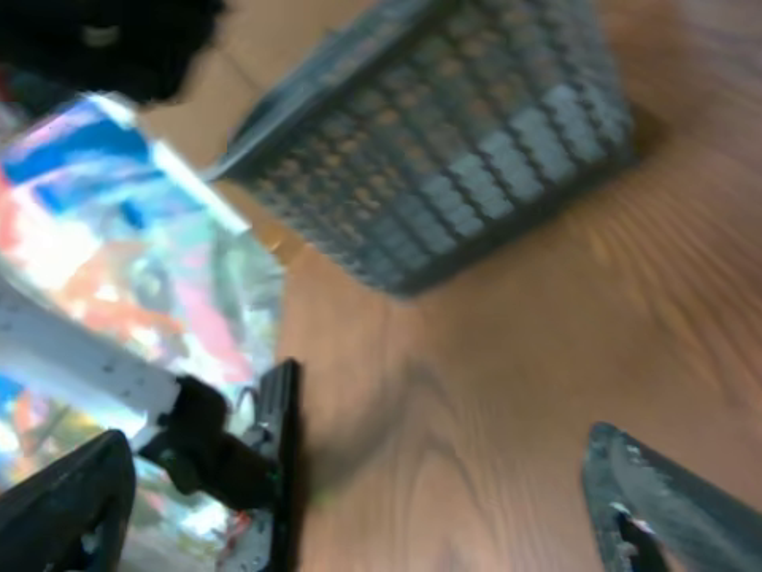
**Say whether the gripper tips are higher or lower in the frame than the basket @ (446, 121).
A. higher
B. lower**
B

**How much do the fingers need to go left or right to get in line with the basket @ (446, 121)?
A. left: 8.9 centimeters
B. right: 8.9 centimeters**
B

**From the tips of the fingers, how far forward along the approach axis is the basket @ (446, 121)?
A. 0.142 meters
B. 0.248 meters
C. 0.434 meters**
C

